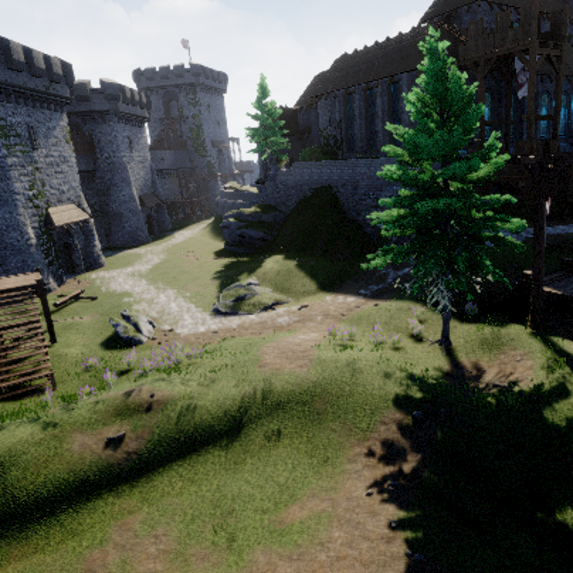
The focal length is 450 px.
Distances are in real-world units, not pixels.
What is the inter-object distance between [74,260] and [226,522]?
34.5 m

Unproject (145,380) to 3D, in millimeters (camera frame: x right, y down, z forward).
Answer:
(-4738, 3226, 16646)

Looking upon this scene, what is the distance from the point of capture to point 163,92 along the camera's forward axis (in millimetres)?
76103

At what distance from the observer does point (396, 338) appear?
1799cm

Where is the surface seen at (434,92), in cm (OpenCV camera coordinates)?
(486, -633, 1407)

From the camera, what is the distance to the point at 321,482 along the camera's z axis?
1193 centimetres

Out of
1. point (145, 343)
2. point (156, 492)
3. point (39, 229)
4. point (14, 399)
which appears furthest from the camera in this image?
point (39, 229)

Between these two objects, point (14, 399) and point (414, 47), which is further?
point (414, 47)

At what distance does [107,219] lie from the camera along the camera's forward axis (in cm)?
5339

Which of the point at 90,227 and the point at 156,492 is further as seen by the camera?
the point at 90,227

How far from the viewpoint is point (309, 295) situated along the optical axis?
1085 inches

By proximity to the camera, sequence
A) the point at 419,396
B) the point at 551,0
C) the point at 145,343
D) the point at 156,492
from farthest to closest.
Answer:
1. the point at 551,0
2. the point at 145,343
3. the point at 419,396
4. the point at 156,492

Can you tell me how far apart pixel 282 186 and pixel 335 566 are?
37429mm

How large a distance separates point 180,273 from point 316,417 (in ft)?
84.5

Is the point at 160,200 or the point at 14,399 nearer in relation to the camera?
the point at 14,399

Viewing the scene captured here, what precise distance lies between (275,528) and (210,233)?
4655 cm

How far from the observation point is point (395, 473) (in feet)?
38.4

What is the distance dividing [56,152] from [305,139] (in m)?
25.5

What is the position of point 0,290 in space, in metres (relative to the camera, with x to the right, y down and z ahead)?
(-12.64, 0.10, 22.44)

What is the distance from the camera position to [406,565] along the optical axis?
8953mm

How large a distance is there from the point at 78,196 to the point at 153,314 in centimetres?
1956

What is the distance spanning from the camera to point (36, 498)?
40.1 ft

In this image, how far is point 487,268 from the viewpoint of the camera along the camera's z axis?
13677 millimetres
